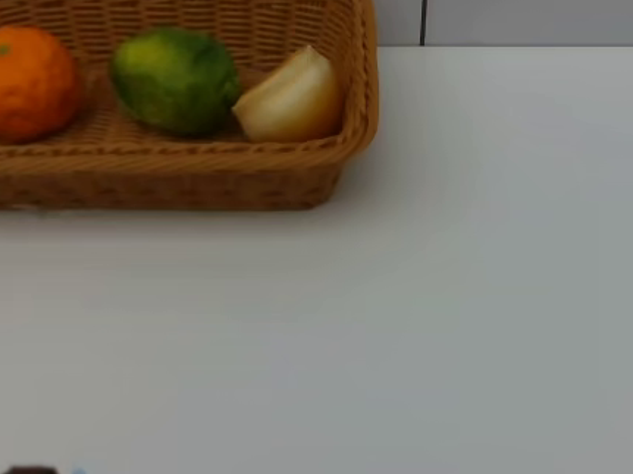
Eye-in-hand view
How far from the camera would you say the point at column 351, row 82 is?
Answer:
About 562 millimetres
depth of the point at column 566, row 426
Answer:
About 426 millimetres
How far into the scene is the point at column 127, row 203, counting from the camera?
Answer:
About 549 millimetres
